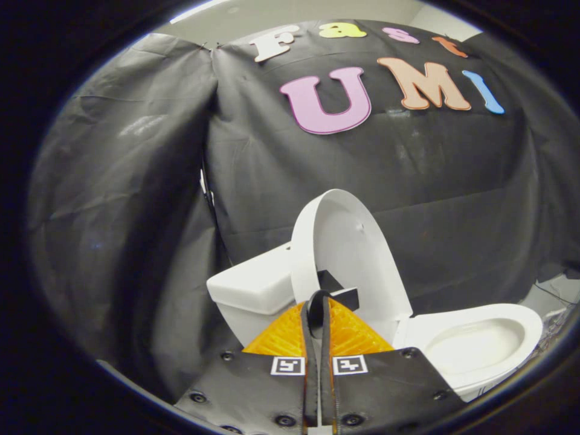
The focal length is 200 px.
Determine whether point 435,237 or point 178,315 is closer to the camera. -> point 178,315
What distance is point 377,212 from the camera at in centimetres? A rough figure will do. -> 59
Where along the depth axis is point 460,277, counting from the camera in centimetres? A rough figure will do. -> 53
